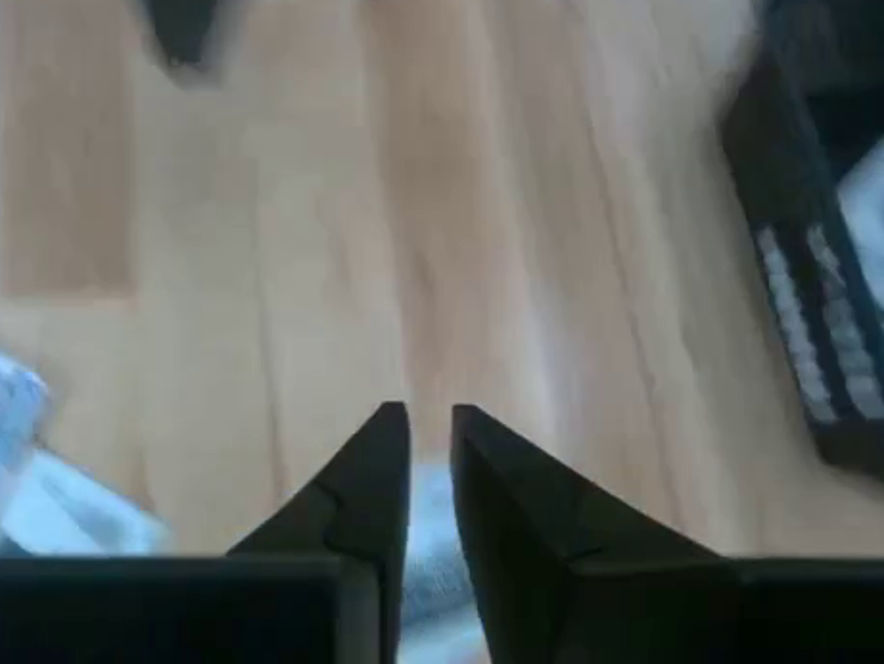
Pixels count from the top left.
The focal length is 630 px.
Q: If the black basket at (871,39) were knocked straight sideways toward the closer of the photo's left and right edges, which edge would it head for, left or right?
[a] left
[b] right
A: [b] right
Q: If this photo were printed and then turned round through a full circle, which side would the black basket at (871,39) be on, left or right?
[a] right
[b] left
A: [a] right
